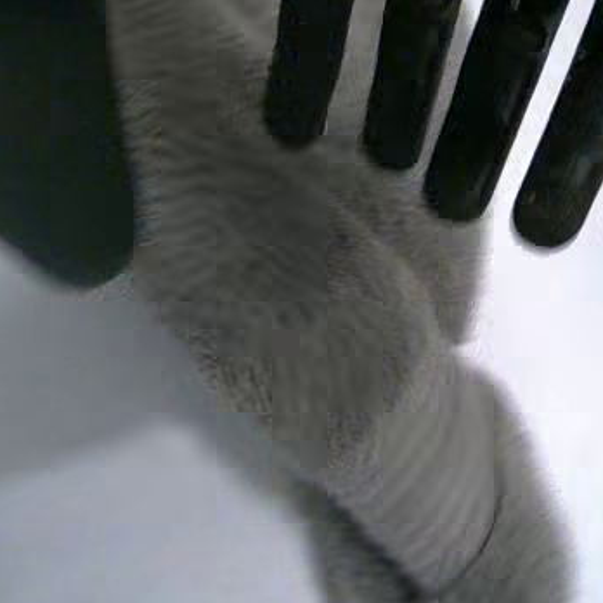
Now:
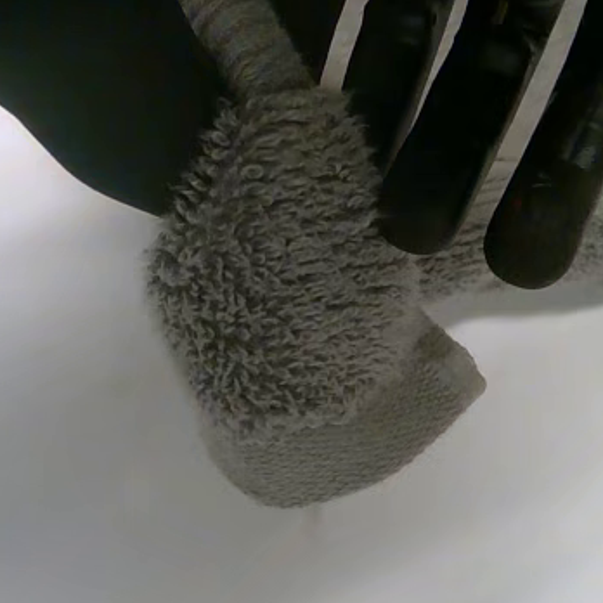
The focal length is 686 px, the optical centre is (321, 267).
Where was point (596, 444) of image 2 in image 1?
out of view
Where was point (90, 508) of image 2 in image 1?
out of view
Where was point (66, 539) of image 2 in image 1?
out of view
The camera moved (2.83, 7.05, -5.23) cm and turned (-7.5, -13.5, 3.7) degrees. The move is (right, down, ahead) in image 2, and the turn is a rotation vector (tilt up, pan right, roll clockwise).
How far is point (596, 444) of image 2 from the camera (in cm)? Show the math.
In image 1: out of view, so can't triangulate
Estimated depth ≈ 24.2 cm
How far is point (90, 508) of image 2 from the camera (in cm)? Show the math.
In image 1: out of view, so can't triangulate
Estimated depth ≈ 18.9 cm
